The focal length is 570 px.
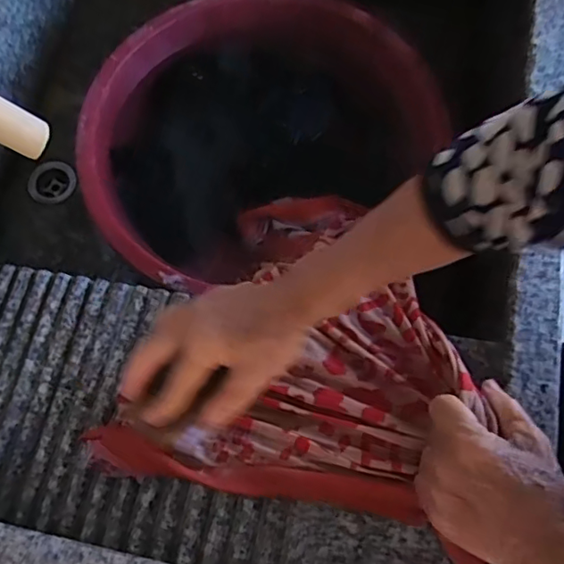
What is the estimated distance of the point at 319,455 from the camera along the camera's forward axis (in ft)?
1.393

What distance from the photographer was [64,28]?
0.750m

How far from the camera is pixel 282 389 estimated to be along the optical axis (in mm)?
449

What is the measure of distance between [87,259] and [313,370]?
33.2 centimetres

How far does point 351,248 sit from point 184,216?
351mm

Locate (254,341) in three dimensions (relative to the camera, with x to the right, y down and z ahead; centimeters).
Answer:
(-1.8, 3.9, 37.2)

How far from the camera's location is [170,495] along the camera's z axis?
1.430 ft

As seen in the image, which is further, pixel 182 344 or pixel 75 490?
pixel 75 490

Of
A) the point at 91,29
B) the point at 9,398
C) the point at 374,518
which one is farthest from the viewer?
the point at 91,29

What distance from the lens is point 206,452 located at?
434 mm

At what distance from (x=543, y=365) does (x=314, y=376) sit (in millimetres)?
166

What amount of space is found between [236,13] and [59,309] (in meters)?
0.369

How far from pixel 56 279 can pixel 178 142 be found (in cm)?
21.8

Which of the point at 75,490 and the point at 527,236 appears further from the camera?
the point at 75,490

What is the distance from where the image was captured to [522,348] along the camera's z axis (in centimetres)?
42.6

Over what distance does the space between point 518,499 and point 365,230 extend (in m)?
0.185

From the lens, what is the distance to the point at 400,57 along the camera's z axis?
2.041 feet

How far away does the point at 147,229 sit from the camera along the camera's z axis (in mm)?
665

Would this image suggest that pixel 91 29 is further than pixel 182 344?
Yes

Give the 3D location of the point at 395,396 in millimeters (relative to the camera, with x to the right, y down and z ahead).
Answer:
(86, 88, 437)

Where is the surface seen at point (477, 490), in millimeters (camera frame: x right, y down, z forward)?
(120, 128, 356)

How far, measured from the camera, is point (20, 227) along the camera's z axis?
668 mm

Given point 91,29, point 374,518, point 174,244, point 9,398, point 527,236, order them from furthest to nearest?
1. point 91,29
2. point 174,244
3. point 9,398
4. point 374,518
5. point 527,236
